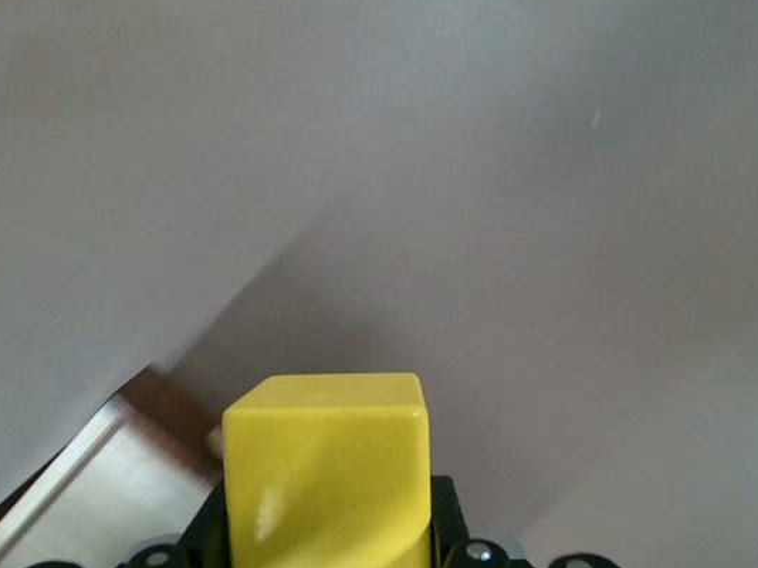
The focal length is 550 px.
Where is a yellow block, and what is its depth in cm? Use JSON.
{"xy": [328, 452], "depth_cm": 13.1}
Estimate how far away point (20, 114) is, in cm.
43.3
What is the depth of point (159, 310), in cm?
46.8
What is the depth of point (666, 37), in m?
0.459
